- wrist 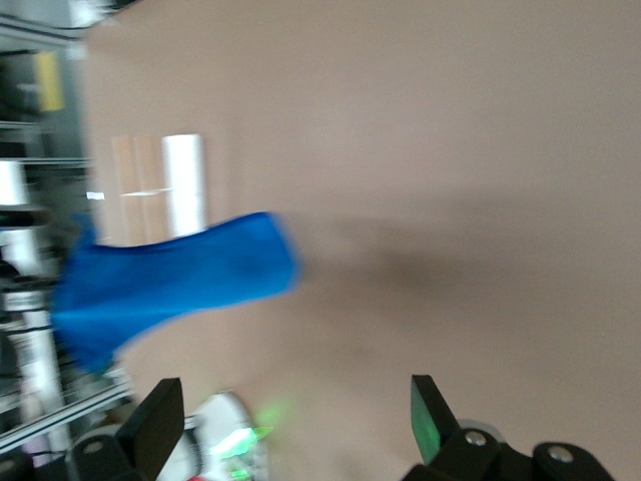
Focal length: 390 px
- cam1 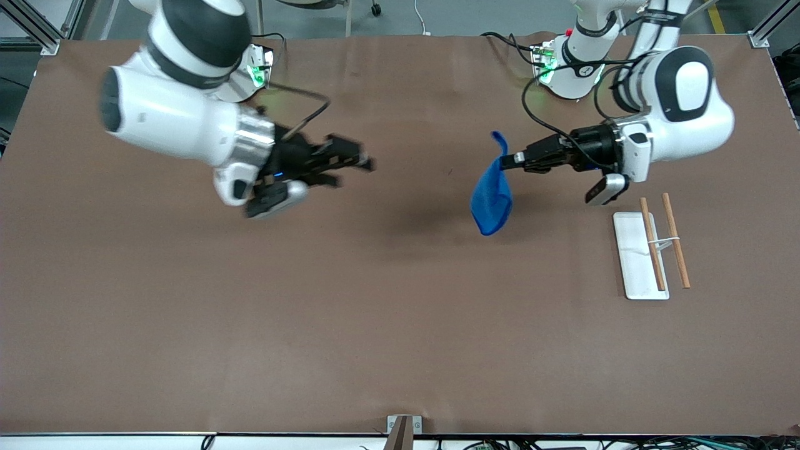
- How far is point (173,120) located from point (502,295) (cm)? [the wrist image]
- Approximately 77.2 centimeters.
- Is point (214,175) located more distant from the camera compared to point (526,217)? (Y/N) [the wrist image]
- Y.
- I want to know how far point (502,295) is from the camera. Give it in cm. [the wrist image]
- Roughly 49.1 centimeters.
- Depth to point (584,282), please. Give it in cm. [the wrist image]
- Its depth is about 43.2 centimeters.
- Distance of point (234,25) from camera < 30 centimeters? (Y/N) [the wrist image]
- N.
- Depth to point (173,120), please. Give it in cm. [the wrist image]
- 88.2 centimeters.
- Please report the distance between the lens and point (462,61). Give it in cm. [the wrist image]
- Depth: 47.4 centimeters.
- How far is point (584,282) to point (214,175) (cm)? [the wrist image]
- Estimated: 67.8 centimeters.
